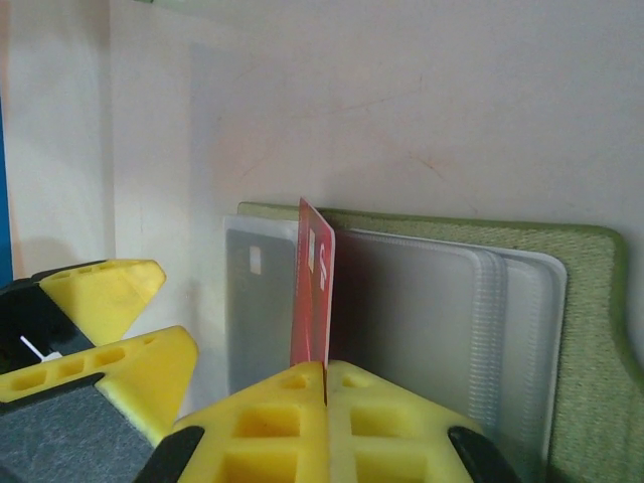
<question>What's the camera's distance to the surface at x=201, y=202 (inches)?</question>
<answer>The depth is 9.7 inches.</answer>
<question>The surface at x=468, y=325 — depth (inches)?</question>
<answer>That's 3.5 inches.</answer>
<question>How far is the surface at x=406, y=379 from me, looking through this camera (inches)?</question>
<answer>Maybe 4.1 inches.</answer>
